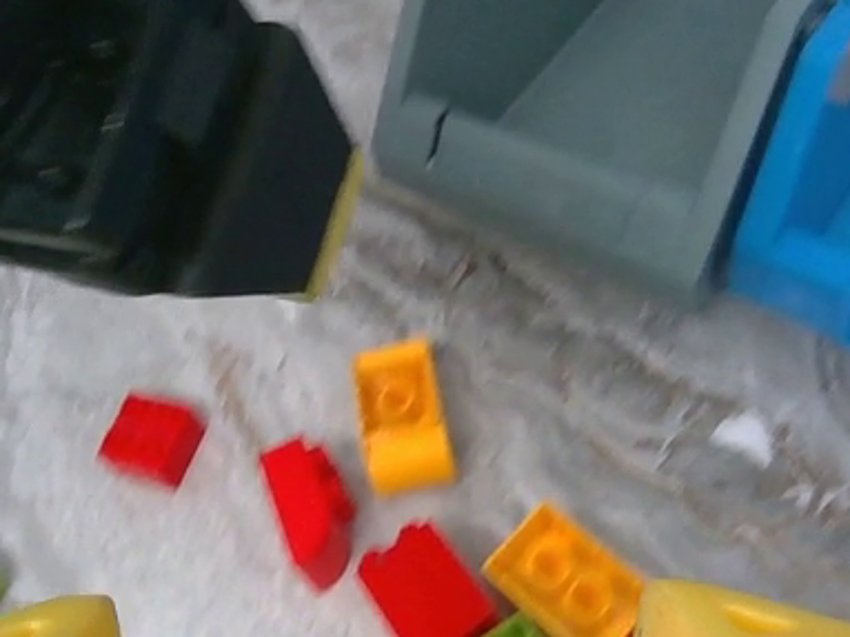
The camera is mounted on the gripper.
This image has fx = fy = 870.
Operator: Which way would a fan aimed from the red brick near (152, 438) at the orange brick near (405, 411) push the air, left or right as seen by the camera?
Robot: right
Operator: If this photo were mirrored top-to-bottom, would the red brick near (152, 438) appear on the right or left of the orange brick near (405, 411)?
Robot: left
